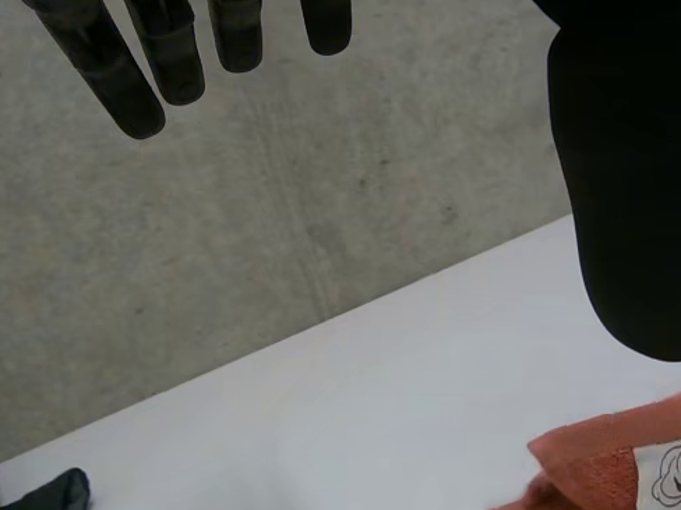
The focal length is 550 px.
**Question:** Report the point-to-point distance between the surface at <215, 153> and the surface at <355, 329>. Measure in cm. No need to be exact.
**Answer:** Somewhere around 26 cm.

**Question:** is the camera less than 40 cm away from the surface at <242, 163>
True or false?
**Answer:** False

**Question:** Say the depth of the surface at <57, 181>. Measure in cm. No need to be exact.
**Answer:** Roughly 57 cm from the viewpoint.

**Question:** Estimate depth: the surface at <417, 294>. Measure in cm. No need to be exact.
**Answer:** Its depth is about 69 cm.

